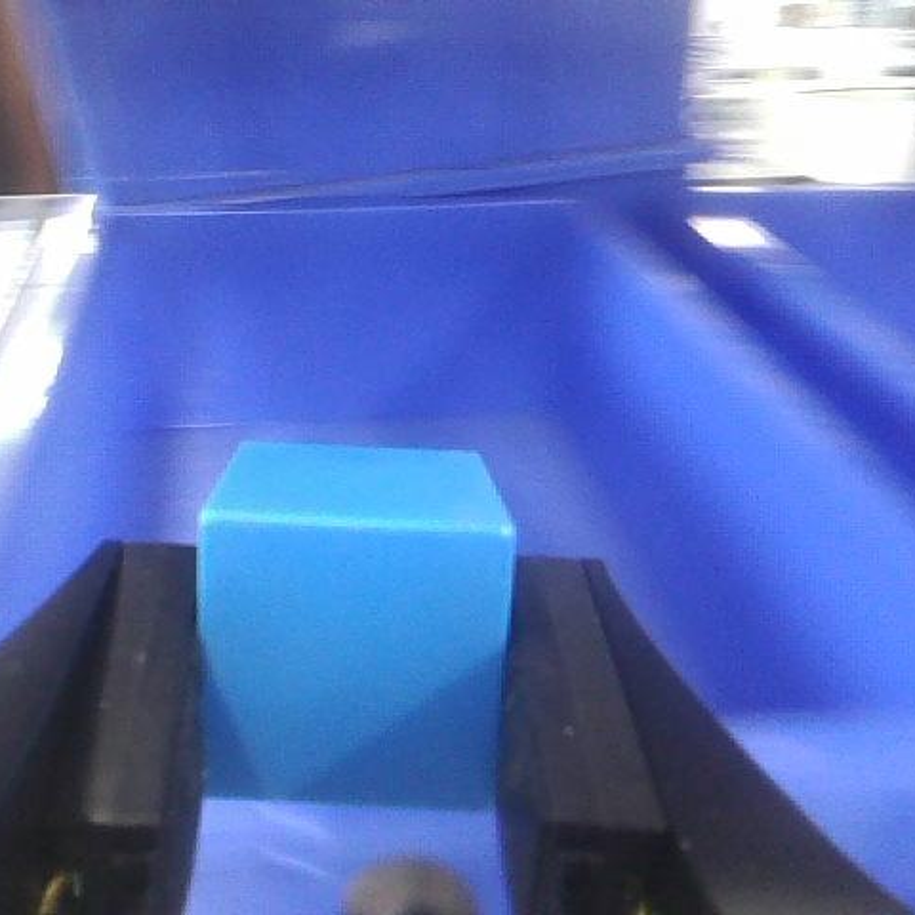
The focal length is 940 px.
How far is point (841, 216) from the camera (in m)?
0.659
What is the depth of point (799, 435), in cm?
40.1
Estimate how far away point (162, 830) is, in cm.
8.1
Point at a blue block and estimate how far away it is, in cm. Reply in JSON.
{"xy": [357, 563], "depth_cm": 10.5}
